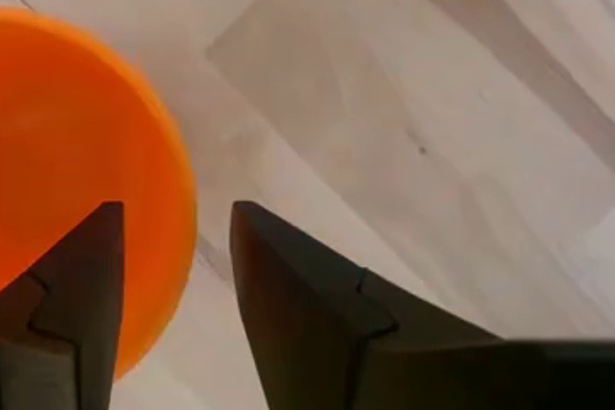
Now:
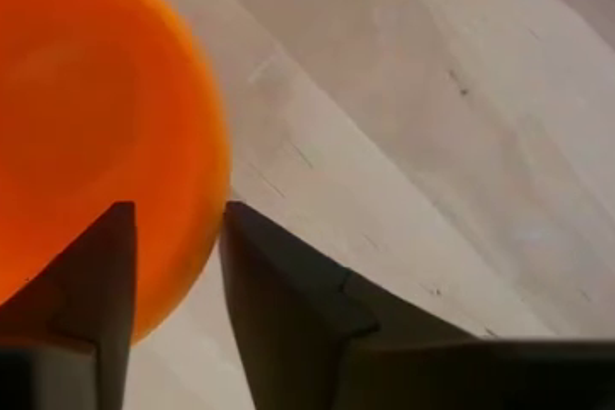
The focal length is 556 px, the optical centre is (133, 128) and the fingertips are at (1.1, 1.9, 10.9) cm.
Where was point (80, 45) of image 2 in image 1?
[66, 105]
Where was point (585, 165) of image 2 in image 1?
[537, 219]
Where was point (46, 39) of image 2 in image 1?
[35, 100]
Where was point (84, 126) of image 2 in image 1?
[67, 180]
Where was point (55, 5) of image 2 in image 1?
[43, 71]
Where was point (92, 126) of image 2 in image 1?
[75, 180]
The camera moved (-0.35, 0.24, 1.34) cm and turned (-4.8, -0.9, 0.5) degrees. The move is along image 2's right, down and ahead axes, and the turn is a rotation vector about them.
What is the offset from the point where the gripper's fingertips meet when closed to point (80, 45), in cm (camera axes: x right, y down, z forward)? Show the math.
In image 1: (66, 105)
Lens distortion: small
With the camera's turn undone = (66, 105) rotated by (4.8, 0.9, -0.5) degrees = (74, 59)
Shift in y = 59 - 45 = 14 px
Pixels from centre = 59 - 128 = -69 px
Depth = (focal length × move down - pixels from centre × move ahead) / shift = (556 × 0.24 - (-69) × 1.34) / 14 = (133.44 - (-92.46)) / 14 = 225.9 / 14 = 16.1 cm
Right of the camera = (x - centre x) × depth / focal length = (80 - 133) × 16.1 / 556 = -1.5 cm
Down from the camera = (y - centre y) × depth / focal length = (45 - 128) × 16.1 / 556 = -2.4 cm
Offset = (right, down, depth) - fingertips = (-1.5, -2.4, 16.1) - (1.1, 1.9, 10.9) = (-2.6, -4.3, 5.2) cm
If I closed now, would that point be between the fingertips? no
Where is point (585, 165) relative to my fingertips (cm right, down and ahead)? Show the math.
In image 1: (537, 219)
Lens distortion: small
With the camera's turn undone = (537, 219) rotated by (4.8, 0.9, -0.5) degrees = (547, 169)
Shift in x = 547 - 585 = -38 px
Pixels from centre = 547 - 133 = 414 px
Depth = (focal length × move right - pixels from centre × move ahead) / shift = (556 × (-0.35) - 414 × 1.34) / (-38) = (-194.6 - 554.76) / (-38) = -749.36 / (-38) = 19.7 cm
Right of the camera ≈ 16.3 cm
Down from the camera ≈ 1.3 cm
Offset = (right, down, depth) - fingertips = (16.3, 1.3, 19.7) - (1.1, 1.9, 10.9) = (15.2, -0.6, 8.8) cm
If I closed now, would that point be between the fingertips? no
